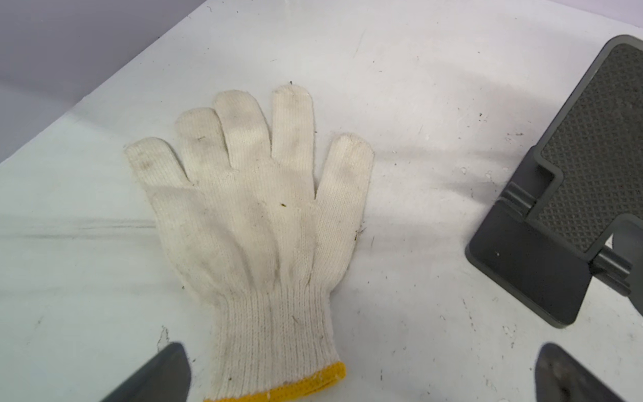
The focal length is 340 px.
- point (380, 187) z distance from camera: 24 cm
- point (34, 118) range from camera: 32 cm
- more distant of point (140, 398) / point (293, 34): point (293, 34)
- less depth (point (170, 61) vs point (224, 314)): point (224, 314)
- distance from camera to point (607, 28): 33 cm
- measured distance point (293, 34) to point (607, 28): 35 cm
